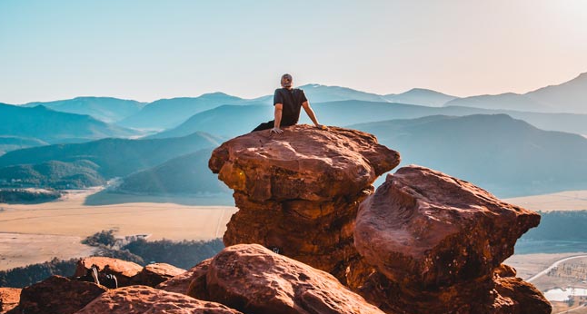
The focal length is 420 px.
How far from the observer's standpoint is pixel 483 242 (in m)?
6.92

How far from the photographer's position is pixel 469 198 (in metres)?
7.55

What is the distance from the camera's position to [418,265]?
6.59 meters

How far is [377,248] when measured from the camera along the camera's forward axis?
7.10 m

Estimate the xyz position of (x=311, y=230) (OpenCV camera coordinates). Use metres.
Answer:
(0.45, 1.83, 10.64)

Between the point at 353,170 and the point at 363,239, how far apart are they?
2.90 m

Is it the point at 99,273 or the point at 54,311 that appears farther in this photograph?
the point at 99,273

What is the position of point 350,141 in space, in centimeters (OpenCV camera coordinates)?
(158, -44, 1182)

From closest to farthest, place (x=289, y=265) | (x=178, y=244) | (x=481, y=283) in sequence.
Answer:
(x=289, y=265), (x=481, y=283), (x=178, y=244)

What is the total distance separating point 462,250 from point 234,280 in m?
3.70

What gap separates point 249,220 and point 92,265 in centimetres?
379

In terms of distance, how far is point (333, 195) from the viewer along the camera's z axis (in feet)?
32.9

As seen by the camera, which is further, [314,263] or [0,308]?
[314,263]

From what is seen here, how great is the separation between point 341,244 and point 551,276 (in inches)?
3197

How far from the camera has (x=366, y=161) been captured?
1096 centimetres

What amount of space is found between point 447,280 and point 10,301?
8.30 metres

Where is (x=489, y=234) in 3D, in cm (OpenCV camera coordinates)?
(323, 128, 699)

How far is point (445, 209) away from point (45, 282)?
727 centimetres

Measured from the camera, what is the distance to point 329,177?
9.79 meters

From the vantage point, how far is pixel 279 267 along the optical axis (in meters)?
5.57

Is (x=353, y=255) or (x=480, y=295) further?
(x=353, y=255)

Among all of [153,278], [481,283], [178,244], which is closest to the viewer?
[481,283]

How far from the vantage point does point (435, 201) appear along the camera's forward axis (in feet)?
24.5
